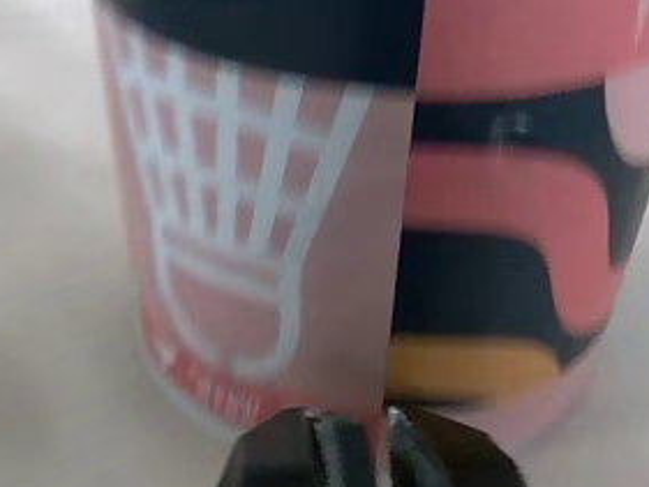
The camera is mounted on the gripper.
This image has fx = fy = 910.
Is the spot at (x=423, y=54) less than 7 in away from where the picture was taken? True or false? true
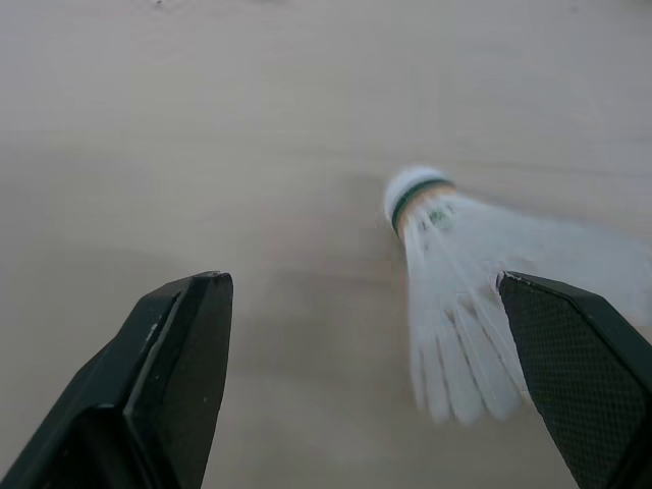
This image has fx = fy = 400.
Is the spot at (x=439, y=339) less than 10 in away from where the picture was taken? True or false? true
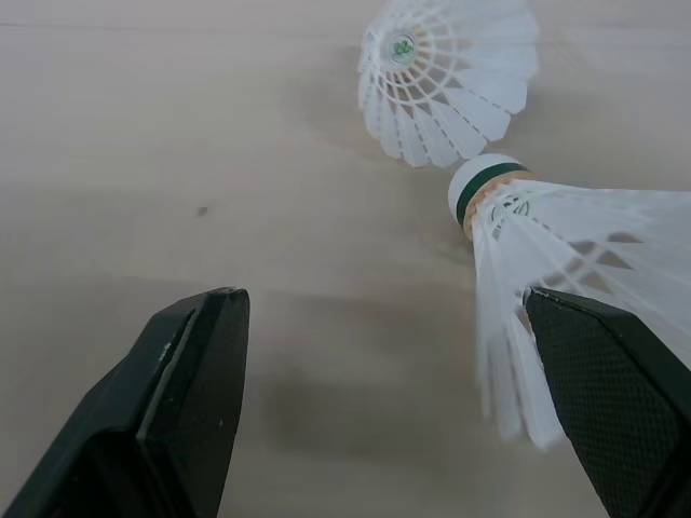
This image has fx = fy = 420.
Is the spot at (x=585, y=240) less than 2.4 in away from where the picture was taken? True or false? false
